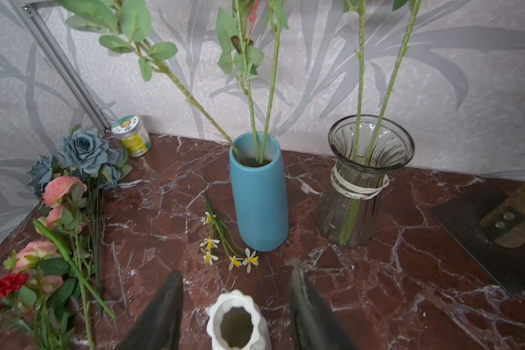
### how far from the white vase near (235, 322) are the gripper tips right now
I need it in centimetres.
19.6

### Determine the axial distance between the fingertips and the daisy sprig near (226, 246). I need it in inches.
10.4

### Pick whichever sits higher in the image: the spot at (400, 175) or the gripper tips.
the spot at (400, 175)

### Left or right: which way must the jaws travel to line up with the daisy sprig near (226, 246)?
left

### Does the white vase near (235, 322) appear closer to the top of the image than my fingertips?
no

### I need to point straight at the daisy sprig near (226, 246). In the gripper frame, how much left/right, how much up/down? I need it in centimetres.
left 1.9, down 27.9

